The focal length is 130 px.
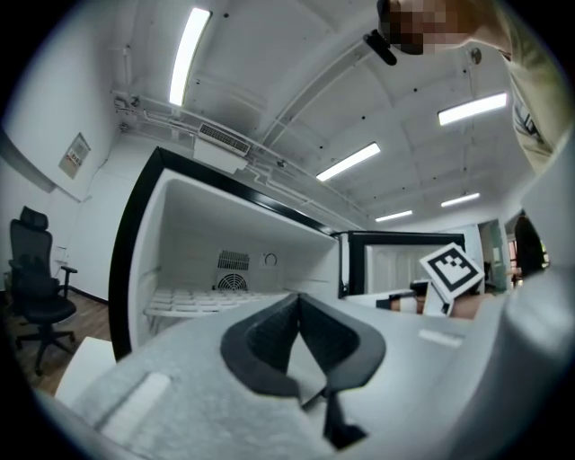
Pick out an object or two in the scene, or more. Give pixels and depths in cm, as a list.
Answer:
- shelf (194, 302): 18.6 cm

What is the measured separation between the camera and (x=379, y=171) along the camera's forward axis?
308.1cm

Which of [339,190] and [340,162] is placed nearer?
[340,162]

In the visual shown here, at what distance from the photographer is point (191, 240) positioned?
278mm

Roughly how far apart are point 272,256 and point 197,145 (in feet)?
8.550

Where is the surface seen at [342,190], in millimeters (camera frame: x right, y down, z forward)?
(1699, -1245, 4170)

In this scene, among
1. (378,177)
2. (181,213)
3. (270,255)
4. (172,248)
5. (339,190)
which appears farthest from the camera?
(339,190)

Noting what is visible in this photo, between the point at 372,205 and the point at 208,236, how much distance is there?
5674 mm

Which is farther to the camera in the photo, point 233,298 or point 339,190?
point 339,190

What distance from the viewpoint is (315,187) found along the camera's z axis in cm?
369.3

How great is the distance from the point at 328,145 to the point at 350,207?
2.756 m

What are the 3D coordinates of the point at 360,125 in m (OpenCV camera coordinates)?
(1.329, -1.972, 2.031)

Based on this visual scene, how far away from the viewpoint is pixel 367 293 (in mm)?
276

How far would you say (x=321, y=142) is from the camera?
2.561m

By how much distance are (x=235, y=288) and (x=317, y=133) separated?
2.980 m

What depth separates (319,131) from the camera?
2320mm

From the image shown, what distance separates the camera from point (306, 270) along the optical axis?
38.8cm

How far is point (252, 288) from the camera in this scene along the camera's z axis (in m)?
0.364
